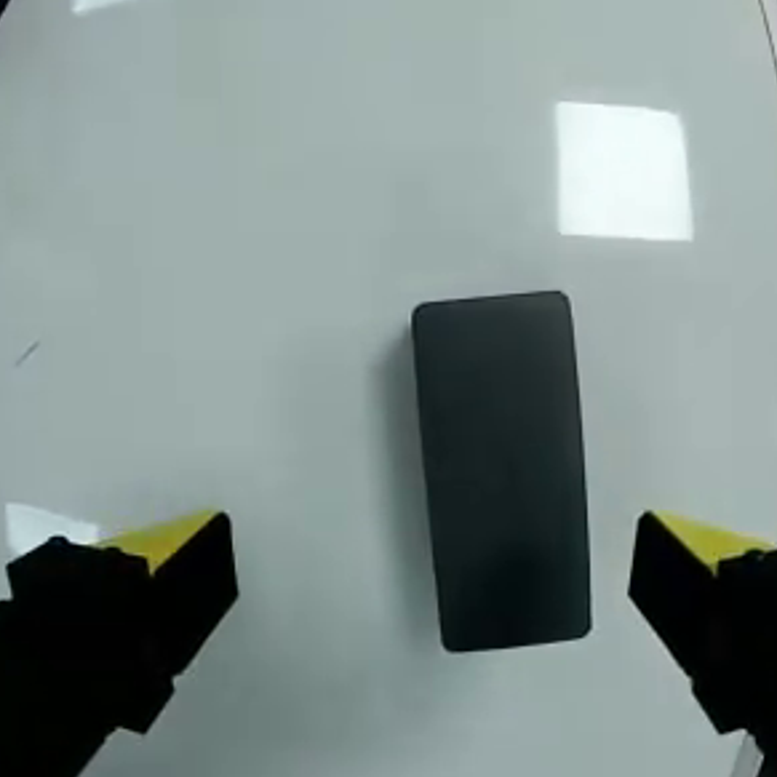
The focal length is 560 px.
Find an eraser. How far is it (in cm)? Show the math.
Position in the image: (503, 463)
Opposite edges: (425, 479), (582, 465)
Size in pixels = sqrt((582 - 425)**2 + (479 - 465)**2) = 158 px
Real size ~ 4.5 cm
Distance from the camera = focal length * real size / size in pixels = 560 * 4.5 / 158 = 15.9 cm
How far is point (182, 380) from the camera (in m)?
0.198
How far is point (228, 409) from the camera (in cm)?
19.7
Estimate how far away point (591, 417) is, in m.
0.194
